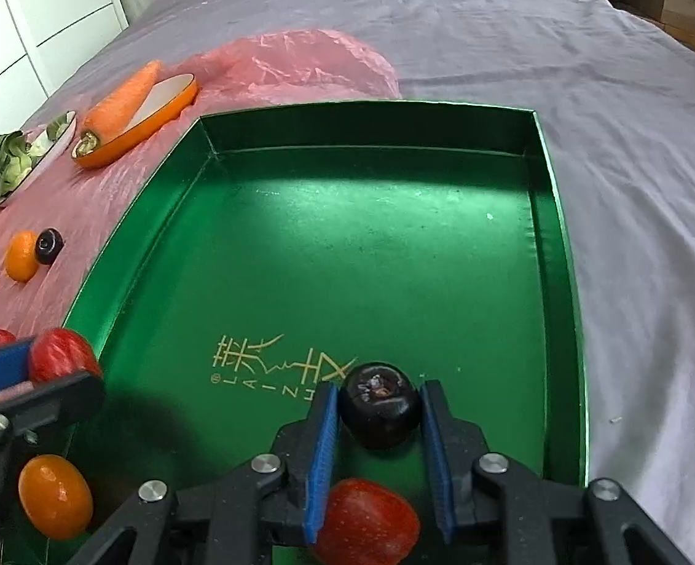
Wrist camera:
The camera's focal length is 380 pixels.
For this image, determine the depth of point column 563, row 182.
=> 18.3 centimetres
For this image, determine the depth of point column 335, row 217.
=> 19.4 centimetres
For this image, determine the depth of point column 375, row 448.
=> 11.5 centimetres
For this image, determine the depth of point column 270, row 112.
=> 22.1 centimetres
